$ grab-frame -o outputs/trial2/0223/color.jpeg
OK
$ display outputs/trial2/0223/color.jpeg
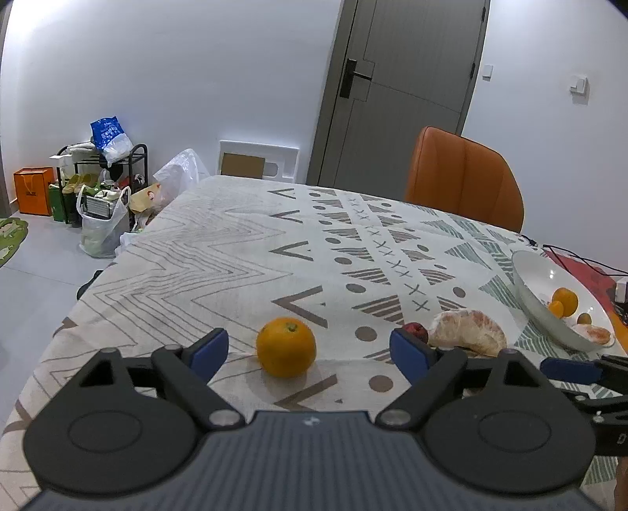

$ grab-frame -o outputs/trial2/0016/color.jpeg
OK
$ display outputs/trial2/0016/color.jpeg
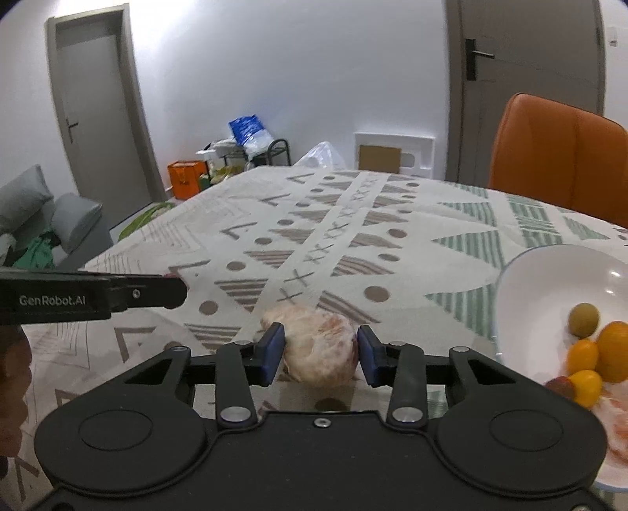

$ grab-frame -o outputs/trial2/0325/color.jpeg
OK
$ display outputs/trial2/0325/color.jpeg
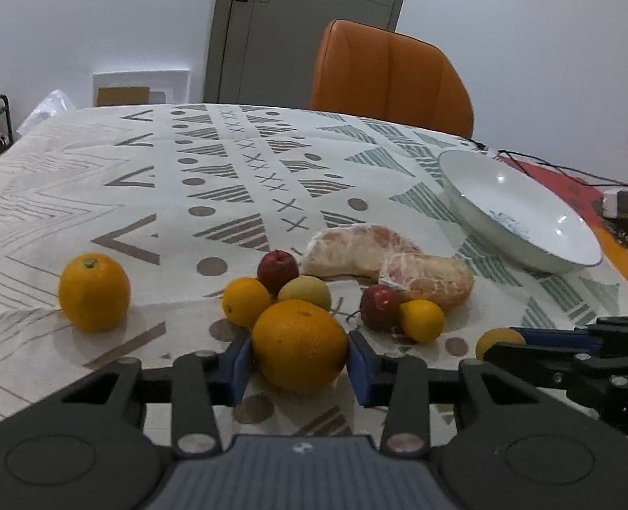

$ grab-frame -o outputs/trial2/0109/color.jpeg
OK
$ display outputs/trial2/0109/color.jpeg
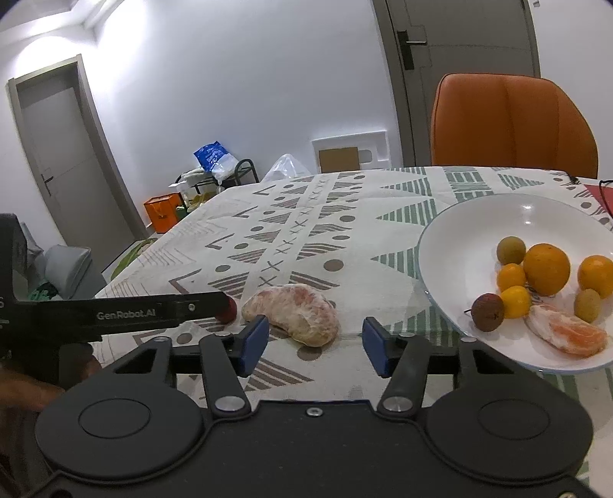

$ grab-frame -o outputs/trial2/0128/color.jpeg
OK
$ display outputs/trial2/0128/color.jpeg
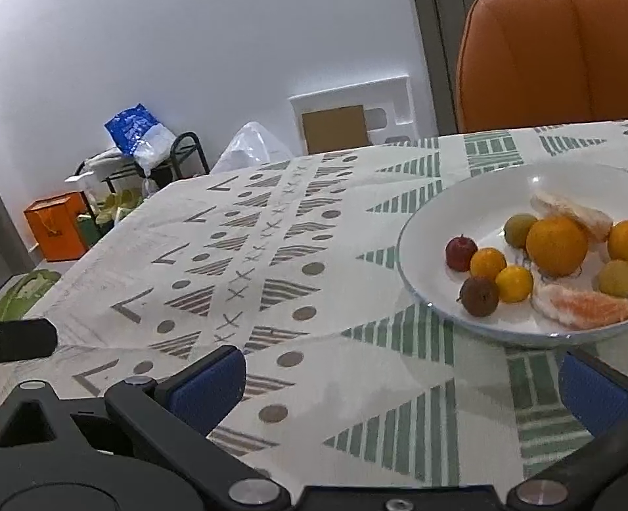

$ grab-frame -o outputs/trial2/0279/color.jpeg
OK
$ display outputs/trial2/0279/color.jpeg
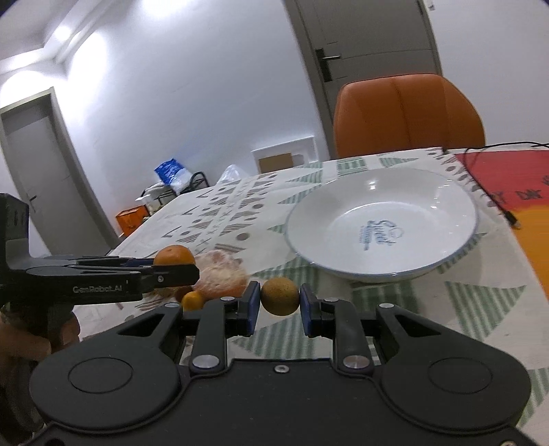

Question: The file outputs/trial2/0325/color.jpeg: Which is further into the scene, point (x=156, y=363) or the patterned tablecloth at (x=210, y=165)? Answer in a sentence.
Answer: Seen from the camera, of point (x=156, y=363) and the patterned tablecloth at (x=210, y=165) the further one is the patterned tablecloth at (x=210, y=165).

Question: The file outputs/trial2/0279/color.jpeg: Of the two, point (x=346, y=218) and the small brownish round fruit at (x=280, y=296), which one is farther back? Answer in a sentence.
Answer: Measured from the camera, the farther of point (x=346, y=218) and the small brownish round fruit at (x=280, y=296) is point (x=346, y=218).

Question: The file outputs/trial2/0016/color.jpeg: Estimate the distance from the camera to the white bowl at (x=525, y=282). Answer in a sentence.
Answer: In camera coordinates, the white bowl at (x=525, y=282) has a depth of 174 mm.

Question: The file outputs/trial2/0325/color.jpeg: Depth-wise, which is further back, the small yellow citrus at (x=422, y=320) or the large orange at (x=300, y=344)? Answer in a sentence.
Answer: In terms of distance to the camera, between the small yellow citrus at (x=422, y=320) and the large orange at (x=300, y=344) the larger belongs to the small yellow citrus.

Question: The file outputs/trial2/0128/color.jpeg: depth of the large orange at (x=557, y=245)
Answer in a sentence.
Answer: Measured from the camera, the large orange at (x=557, y=245) is 288 mm away.

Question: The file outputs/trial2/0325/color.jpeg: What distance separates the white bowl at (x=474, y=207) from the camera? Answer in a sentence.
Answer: Relative to the camera, the white bowl at (x=474, y=207) sits at a depth of 275 mm.

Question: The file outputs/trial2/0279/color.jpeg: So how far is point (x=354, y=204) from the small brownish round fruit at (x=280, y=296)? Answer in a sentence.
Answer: The straight-line distance between point (x=354, y=204) and the small brownish round fruit at (x=280, y=296) is 232 mm.

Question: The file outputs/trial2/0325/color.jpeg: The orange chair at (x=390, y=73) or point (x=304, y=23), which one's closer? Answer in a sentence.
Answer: Between point (x=304, y=23) and the orange chair at (x=390, y=73), the one more in the foreground is the orange chair at (x=390, y=73).

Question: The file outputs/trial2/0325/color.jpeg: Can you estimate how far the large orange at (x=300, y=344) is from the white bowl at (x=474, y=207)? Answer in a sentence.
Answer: As the crow flies, the white bowl at (x=474, y=207) to the large orange at (x=300, y=344) is 210 mm.

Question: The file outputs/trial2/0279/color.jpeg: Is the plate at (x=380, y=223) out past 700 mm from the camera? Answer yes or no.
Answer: No.

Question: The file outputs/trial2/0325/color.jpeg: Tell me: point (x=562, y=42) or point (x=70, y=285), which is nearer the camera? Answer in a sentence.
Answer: Between point (x=562, y=42) and point (x=70, y=285), the one closer to the camera is point (x=70, y=285).

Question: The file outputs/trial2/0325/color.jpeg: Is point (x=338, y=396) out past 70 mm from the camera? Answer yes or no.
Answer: Yes.

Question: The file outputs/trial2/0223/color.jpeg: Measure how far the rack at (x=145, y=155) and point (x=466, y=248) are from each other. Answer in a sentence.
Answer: The direct distance between the rack at (x=145, y=155) and point (x=466, y=248) works out to 1742 mm.

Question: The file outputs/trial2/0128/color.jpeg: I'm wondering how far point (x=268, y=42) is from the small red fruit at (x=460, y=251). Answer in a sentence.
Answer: The small red fruit at (x=460, y=251) and point (x=268, y=42) are 1662 mm apart.

